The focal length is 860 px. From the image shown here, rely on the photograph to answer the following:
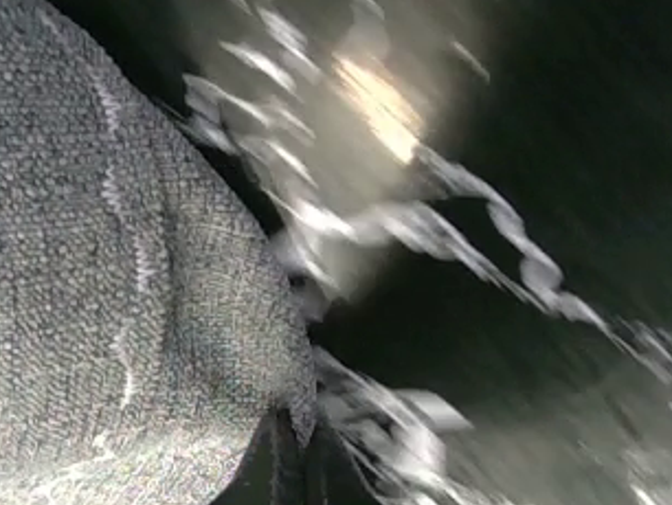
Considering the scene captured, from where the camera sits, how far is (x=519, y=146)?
11.0cm

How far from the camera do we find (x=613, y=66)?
10.2cm

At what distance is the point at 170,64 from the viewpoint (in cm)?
12.1

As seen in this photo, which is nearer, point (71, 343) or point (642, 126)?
point (642, 126)

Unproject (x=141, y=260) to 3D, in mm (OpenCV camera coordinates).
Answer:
(-30, 1, 130)

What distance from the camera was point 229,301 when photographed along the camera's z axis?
5.25 inches

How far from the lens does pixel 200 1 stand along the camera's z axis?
11.5cm

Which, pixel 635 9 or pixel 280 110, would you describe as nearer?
pixel 635 9

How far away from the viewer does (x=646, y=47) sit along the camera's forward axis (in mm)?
100

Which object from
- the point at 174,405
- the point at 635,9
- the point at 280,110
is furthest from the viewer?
the point at 174,405

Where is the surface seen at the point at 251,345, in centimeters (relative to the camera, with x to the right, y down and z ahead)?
(-1.3, 1.5, 13.6)

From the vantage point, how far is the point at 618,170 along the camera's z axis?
0.108 meters

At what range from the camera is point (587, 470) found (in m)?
0.133

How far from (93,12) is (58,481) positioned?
90 mm

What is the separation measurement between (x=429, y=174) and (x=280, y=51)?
0.025 metres

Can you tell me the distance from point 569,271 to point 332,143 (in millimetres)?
36

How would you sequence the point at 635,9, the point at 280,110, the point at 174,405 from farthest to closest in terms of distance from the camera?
1. the point at 174,405
2. the point at 280,110
3. the point at 635,9

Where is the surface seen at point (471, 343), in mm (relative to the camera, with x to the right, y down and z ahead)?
(20, 14, 128)

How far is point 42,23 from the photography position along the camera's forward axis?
0.121 m

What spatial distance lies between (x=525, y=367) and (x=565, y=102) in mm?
41

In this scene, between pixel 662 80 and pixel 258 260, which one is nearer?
pixel 662 80

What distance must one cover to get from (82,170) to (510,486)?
0.084 metres
